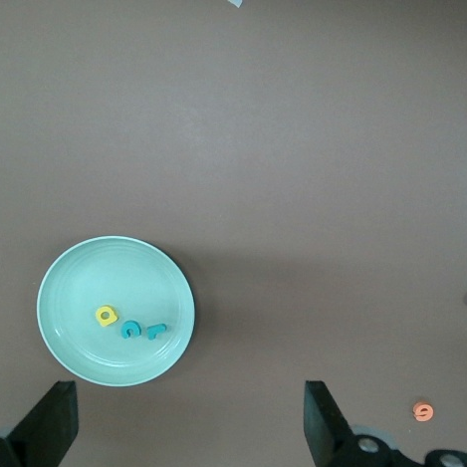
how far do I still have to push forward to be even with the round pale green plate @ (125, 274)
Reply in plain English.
Around 0.336 m to go.

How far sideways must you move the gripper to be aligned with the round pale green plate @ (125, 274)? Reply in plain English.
Should be 0.107 m left.

